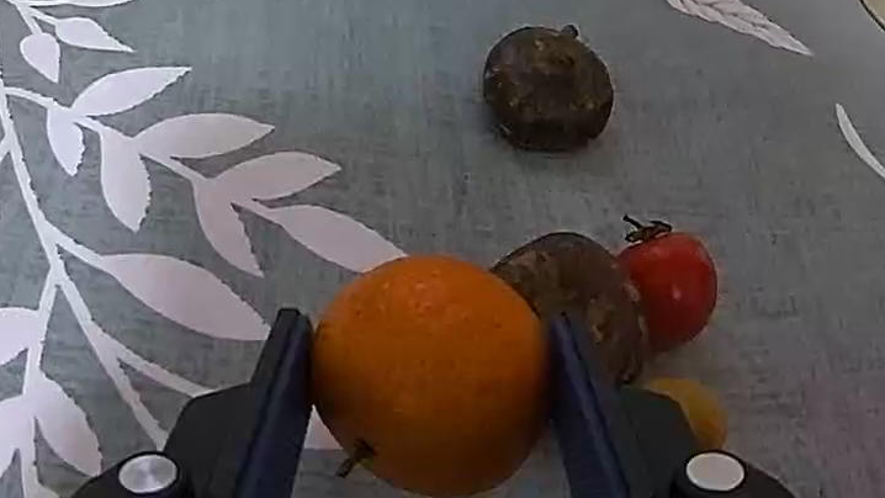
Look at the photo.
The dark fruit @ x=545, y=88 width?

40 mm

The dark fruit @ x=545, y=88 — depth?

226 mm

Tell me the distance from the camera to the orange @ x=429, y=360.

105 mm

